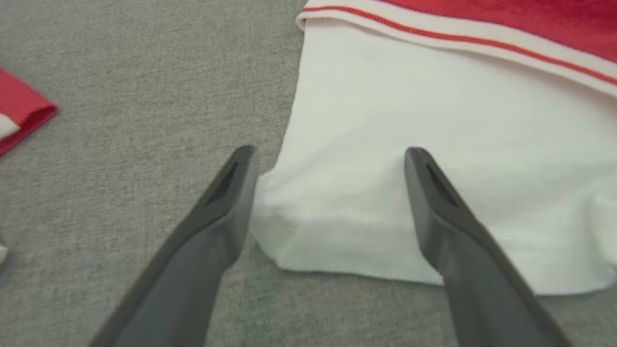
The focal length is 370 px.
Distance from camera: which is greater, the surface at (578, 185) or the surface at (351, 39)?

It's the surface at (351, 39).

Where along the depth axis is the surface at (295, 116), counting from the camera in meters?

Around 0.138 meters.

Between the surface at (134, 186) and the surface at (465, 229), which is at greater depth?

I'd go with the surface at (134, 186).

